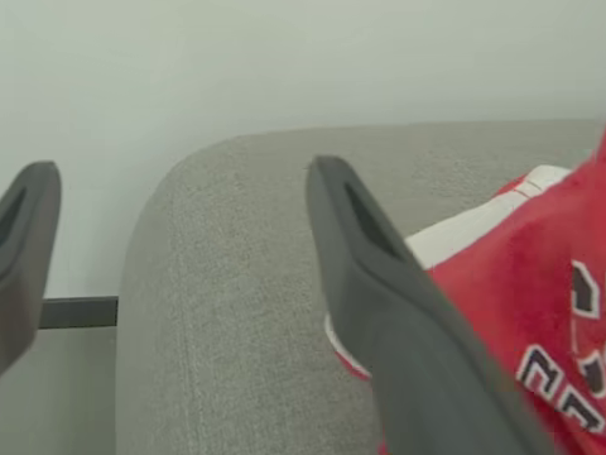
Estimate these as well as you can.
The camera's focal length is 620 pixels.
| pixel <54, 130> z distance from camera | 521 mm |
| 3D distance between pixel <54, 130> and pixel <341, 111> | 254 mm |
| lens-to-pixel <481, 408> distance | 73 mm |
| camera range to pixel <86, 448> | 599 mm |
